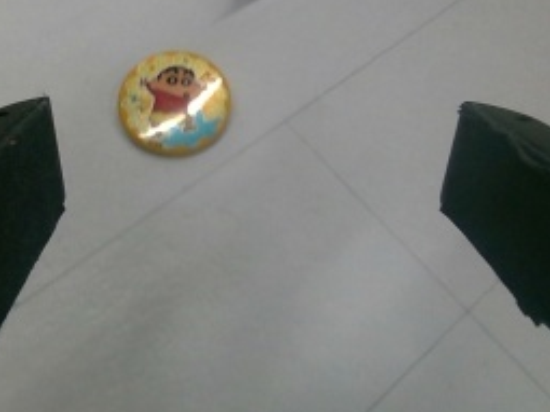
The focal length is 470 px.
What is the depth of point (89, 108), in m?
0.186
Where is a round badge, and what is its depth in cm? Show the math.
Location: (173, 102)
Opposite edges: (119, 103), (229, 103)
Size in pixels = 229 − 119 = 110 px
Actual size ≈ 4.2 cm
Depth = focal length × actual size ÷ size in pixels = 470 × 4.2 ÷ 110 = 17.9 cm
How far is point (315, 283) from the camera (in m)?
0.158
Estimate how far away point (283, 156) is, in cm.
17.8
